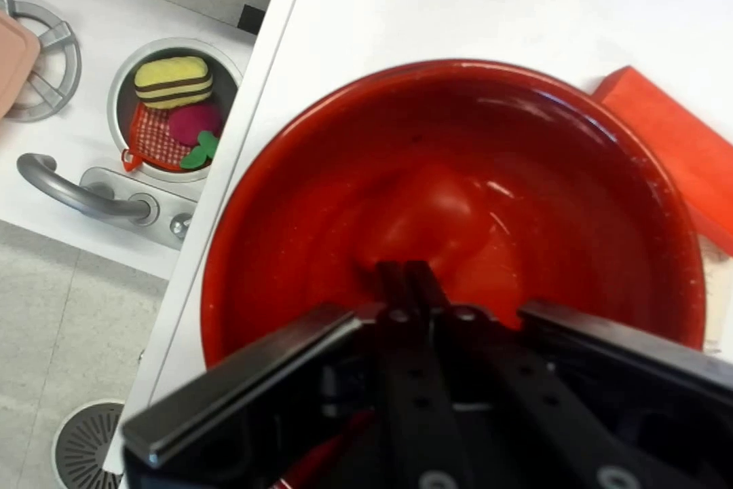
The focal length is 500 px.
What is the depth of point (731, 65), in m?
0.21
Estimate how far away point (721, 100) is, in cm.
21.5
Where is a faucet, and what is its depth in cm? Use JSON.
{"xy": [83, 197], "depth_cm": 44.1}
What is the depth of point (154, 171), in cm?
59.3
